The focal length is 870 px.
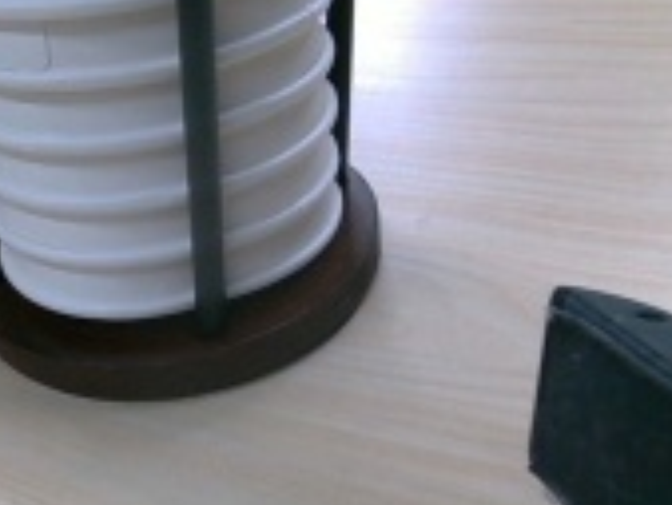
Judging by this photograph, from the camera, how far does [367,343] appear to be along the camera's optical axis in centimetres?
20.1

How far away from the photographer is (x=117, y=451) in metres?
0.176

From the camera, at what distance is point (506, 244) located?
231mm

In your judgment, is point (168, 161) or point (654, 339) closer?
point (654, 339)

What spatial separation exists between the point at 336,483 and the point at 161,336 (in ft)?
0.165

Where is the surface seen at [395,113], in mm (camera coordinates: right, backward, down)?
(18, -297, -46)

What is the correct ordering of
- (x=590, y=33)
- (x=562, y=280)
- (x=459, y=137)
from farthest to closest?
(x=590, y=33) > (x=459, y=137) > (x=562, y=280)

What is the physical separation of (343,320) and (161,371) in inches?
1.79

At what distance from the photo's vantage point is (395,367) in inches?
7.65

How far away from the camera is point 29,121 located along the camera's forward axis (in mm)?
164

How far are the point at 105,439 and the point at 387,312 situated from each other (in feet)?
0.238

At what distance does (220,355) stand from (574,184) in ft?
0.385

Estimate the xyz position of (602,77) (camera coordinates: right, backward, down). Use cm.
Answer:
(8.3, -30.5, -5.6)

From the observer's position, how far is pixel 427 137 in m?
0.282

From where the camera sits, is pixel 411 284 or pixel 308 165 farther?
pixel 411 284

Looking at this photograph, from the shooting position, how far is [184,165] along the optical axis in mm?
169

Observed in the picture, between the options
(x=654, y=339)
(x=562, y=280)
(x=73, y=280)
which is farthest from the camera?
(x=562, y=280)

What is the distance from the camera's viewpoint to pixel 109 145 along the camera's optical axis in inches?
6.38

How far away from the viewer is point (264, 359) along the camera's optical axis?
190mm

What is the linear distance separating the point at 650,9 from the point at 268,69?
22.4 centimetres

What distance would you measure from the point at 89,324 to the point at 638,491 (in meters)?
0.134

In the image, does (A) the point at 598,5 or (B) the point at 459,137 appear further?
(A) the point at 598,5

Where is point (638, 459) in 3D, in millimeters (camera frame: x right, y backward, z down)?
(27, -87, 19)
